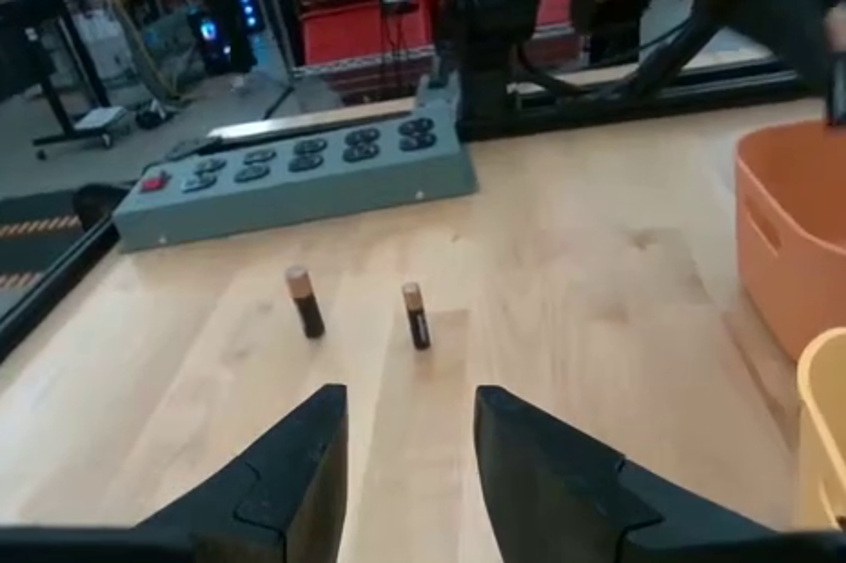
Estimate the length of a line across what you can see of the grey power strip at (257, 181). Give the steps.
True span ≈ 32.6 cm
Endpoints: (120, 206), (462, 146)
Span in pixels = √((462 − 120)² + (206 − 146)²) = 347 px
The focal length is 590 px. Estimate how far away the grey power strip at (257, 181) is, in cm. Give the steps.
Distance = focal length × true span / span in pixels = 590 × 32.6 / 347 = 55.4 cm
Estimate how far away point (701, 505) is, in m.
0.063
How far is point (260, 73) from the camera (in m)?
5.166
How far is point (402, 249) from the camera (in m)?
0.471
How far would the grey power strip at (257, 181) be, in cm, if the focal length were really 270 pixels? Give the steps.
Distance = focal length × true span / span in pixels = 270 × 32.6 / 347 = 25.4 cm
